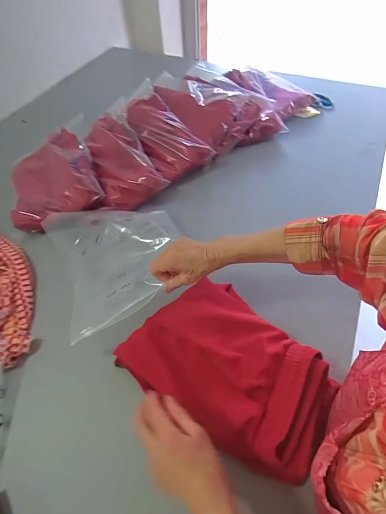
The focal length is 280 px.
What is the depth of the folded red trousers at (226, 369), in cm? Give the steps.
Endpoints: (127, 338), (309, 474)
True size: about 35.7 cm
Size in pixels = sqrt((309 - 127)^2 + (474 - 338)^2) = 227 px
Depth = focal length * true size / size in pixels = 280 * 35.7 / 227 = 44.0 cm
